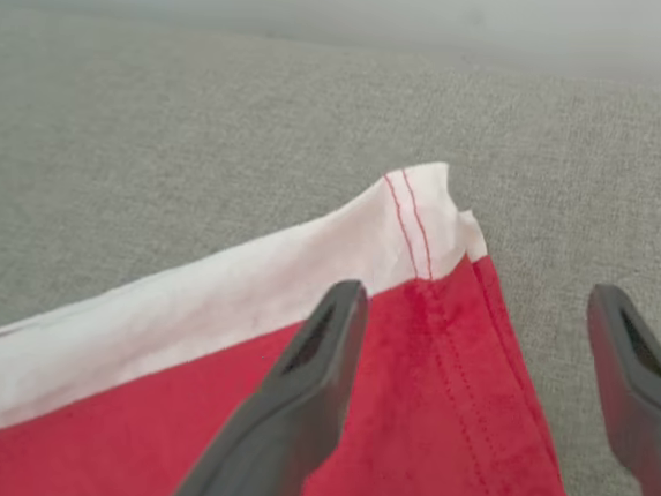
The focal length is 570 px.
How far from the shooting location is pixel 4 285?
9.81 inches

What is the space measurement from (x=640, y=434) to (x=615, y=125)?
16.1 cm

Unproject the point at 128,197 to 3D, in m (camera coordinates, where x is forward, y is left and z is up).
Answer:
(0.254, 0.079, 0.021)

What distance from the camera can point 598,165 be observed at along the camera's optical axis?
0.20 metres

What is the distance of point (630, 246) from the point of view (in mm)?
176

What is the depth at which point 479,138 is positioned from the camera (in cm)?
21.9

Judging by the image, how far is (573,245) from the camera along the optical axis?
184 millimetres

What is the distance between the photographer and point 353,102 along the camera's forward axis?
0.25 metres

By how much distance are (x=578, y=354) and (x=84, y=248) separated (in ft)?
0.61

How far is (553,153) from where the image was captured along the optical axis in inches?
8.06

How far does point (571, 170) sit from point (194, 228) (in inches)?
5.70

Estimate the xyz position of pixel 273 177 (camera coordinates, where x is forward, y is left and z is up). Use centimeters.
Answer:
(23.8, 2.2, 2.8)

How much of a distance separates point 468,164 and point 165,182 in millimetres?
124

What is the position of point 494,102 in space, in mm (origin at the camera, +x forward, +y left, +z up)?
(226, -66, 61)

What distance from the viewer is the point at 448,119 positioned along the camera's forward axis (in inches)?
8.99

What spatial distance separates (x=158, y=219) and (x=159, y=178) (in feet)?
0.07

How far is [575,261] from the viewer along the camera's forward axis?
0.18 m
